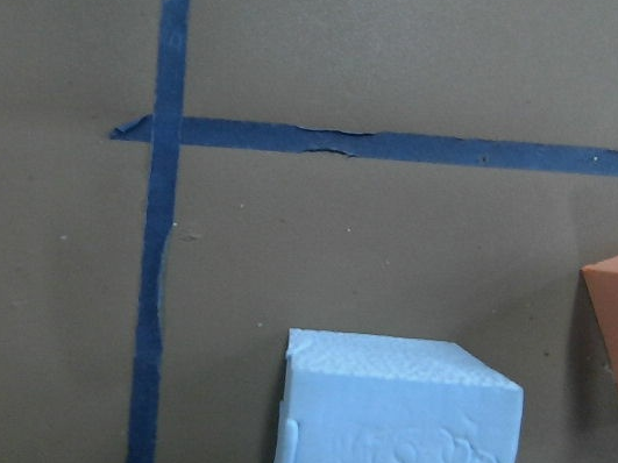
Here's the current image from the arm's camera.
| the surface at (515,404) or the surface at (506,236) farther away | the surface at (506,236) |
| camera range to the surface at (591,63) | 19.2 cm |
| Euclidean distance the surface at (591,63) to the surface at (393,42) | 7.3 cm |
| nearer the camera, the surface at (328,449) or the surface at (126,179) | the surface at (328,449) |
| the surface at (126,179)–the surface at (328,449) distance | 11.4 cm |
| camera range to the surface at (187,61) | 18.8 cm |
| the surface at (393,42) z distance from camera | 19.0 cm |
